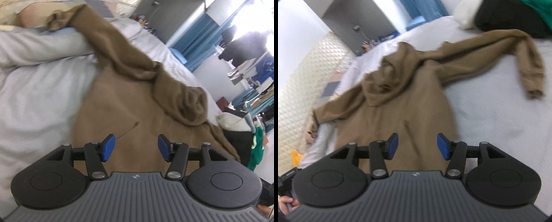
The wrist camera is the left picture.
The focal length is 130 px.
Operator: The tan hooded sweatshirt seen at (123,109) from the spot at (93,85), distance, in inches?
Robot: 4.3 inches
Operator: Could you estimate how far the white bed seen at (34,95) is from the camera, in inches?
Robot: 9.6 inches
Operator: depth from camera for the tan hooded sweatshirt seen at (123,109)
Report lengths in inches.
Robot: 14.4 inches
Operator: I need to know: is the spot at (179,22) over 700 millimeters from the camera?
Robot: yes
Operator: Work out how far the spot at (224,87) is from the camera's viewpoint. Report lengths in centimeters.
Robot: 207.3 centimeters
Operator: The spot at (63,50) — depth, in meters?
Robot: 0.322 meters
